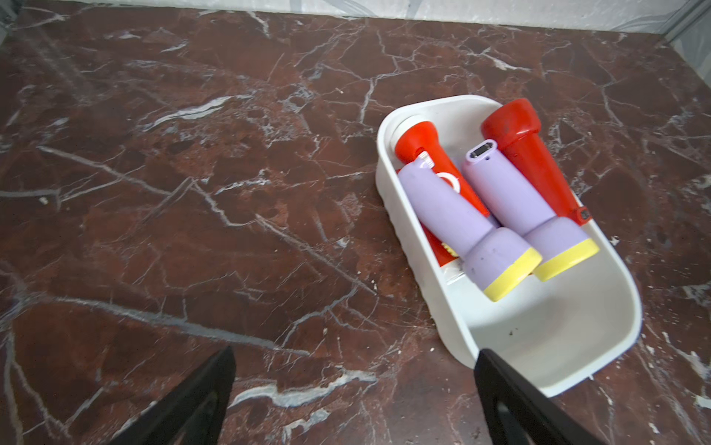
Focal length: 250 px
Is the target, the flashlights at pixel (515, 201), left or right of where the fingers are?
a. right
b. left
a. right
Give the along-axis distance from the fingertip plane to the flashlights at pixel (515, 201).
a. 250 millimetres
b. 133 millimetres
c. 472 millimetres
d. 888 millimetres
b. 133 millimetres
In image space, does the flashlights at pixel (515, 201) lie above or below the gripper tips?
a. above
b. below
a. above
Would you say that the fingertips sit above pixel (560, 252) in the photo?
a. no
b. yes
a. no
